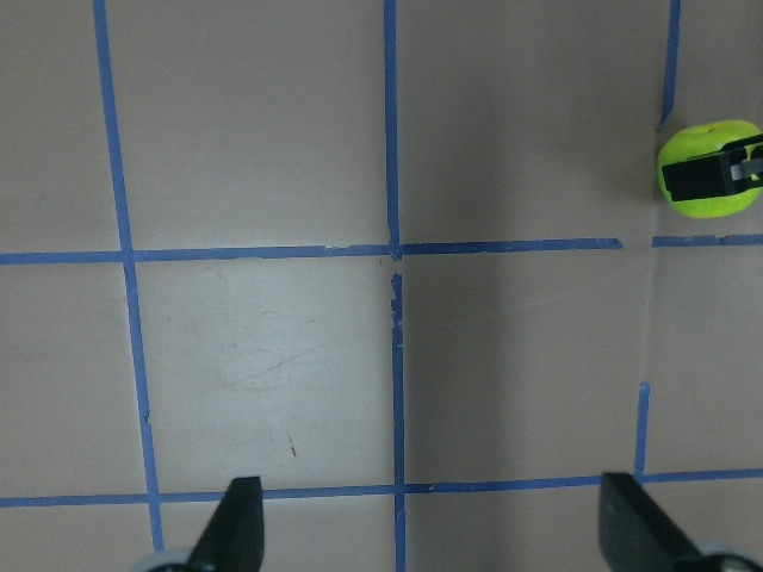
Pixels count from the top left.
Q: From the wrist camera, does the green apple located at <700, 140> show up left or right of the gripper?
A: Right
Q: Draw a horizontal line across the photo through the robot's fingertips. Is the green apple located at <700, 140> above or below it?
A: Above
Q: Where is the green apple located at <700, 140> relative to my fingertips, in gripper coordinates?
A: Right 23.6 centimeters, up 14.3 centimeters, forward 29.8 centimeters
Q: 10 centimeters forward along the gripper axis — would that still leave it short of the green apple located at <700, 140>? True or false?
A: True
